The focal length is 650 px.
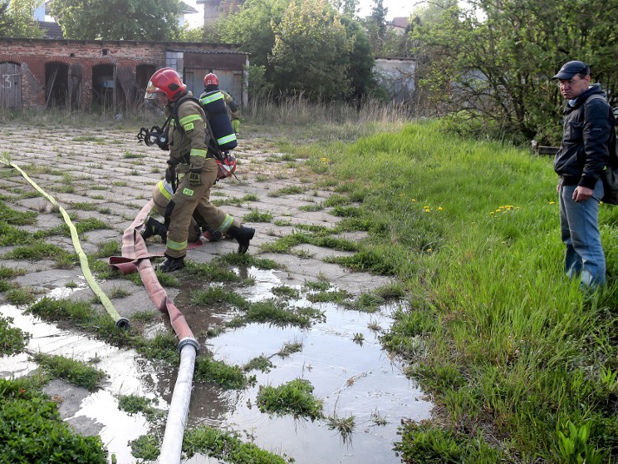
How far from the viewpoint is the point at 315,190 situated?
33.9ft

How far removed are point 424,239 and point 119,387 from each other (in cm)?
418

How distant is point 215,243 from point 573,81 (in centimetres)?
412

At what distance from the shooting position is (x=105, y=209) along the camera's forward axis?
8.39 m

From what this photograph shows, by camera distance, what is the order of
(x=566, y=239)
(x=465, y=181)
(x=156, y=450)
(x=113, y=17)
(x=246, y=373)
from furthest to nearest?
(x=113, y=17), (x=465, y=181), (x=566, y=239), (x=246, y=373), (x=156, y=450)

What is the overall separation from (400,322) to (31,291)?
3056mm

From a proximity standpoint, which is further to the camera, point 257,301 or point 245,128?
point 245,128

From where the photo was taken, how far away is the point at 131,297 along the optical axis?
5506 millimetres

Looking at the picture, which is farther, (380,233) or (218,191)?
(218,191)

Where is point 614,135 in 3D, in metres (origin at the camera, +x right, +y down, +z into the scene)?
(2.36, -0.74, 5.00)

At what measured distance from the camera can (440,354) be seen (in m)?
4.40

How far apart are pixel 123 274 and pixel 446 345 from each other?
310 cm

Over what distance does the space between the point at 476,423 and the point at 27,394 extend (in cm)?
253

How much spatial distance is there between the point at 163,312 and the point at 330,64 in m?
24.5

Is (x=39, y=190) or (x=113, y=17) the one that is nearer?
(x=39, y=190)

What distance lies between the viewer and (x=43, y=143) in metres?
15.0

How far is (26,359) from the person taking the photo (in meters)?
4.22

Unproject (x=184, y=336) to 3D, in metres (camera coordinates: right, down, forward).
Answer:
(-0.85, 0.71, 4.44)

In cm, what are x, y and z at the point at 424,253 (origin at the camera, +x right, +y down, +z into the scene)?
(123, 23, 689)

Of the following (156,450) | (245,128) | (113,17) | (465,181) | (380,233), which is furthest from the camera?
(113,17)

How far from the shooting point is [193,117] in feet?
20.1

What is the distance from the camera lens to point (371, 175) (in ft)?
35.8

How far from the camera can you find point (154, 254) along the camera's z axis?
6537 mm
